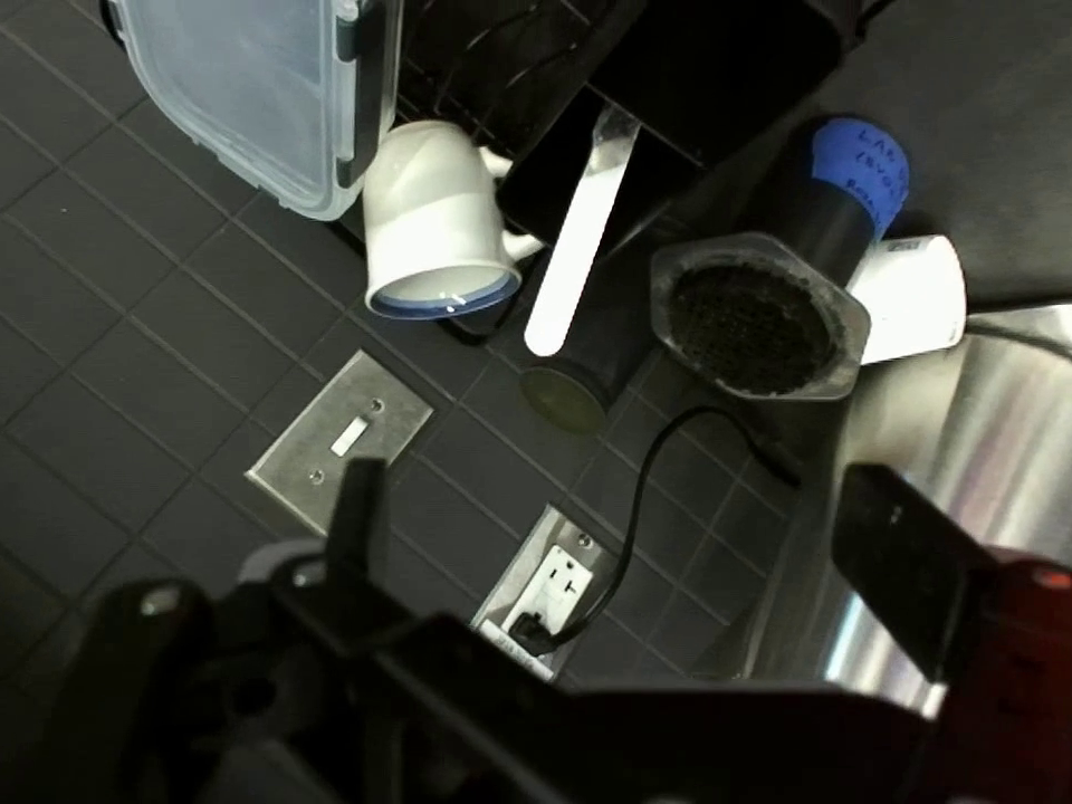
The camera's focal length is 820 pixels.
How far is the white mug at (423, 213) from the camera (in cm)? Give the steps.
Physical size ≈ 11.6 cm
Endpoints: (402, 125), (449, 316)
Size in the image = √((449 - 402)² + (316 - 125)²) = 197 px
Distance from the camera = focal length × physical size / size in the image = 820 × 11.6 / 197 = 48.3 cm
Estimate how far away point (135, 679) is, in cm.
9.1
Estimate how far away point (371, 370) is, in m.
0.541
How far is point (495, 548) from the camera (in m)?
0.533
